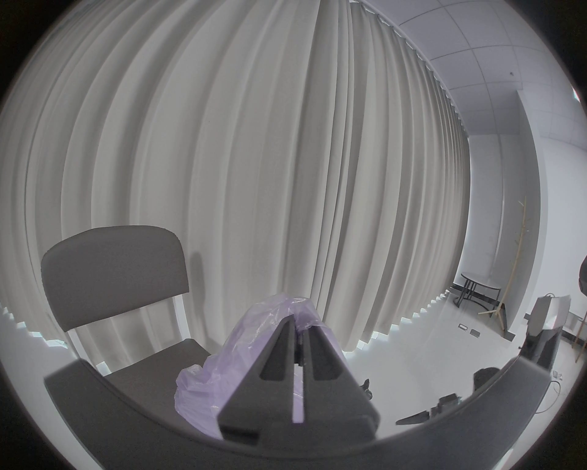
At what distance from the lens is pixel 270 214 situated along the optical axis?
539 millimetres

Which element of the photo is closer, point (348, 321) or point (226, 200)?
point (226, 200)

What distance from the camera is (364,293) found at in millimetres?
829

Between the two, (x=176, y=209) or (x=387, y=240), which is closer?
(x=176, y=209)

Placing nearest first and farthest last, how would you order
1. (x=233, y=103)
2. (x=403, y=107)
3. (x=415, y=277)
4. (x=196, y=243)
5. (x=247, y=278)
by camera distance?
(x=233, y=103) < (x=196, y=243) < (x=247, y=278) < (x=403, y=107) < (x=415, y=277)

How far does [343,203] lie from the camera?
23.79 inches

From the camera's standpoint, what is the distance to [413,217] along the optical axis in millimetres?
917

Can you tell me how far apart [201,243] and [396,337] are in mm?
1551

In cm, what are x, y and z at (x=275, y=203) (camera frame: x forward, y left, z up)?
(52.6, 5.7, 10.7)

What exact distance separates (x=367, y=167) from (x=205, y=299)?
892 millimetres

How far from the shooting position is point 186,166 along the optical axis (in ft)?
1.48

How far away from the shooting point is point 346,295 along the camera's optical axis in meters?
0.82

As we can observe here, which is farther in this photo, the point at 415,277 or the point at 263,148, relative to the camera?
the point at 415,277

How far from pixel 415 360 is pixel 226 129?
1.68 meters

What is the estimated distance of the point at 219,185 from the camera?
433 millimetres

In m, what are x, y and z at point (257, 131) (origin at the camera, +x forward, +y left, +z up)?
(0.494, 0.125, 0.373)

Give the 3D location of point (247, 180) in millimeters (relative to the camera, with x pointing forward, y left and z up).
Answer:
(518, 154, 192)

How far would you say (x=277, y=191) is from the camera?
20.38 inches

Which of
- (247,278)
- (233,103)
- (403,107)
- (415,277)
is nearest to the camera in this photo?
(233,103)

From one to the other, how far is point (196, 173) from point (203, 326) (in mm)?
606

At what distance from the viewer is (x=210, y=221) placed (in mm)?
456

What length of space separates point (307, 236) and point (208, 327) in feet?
1.76

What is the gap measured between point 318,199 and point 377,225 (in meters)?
0.43
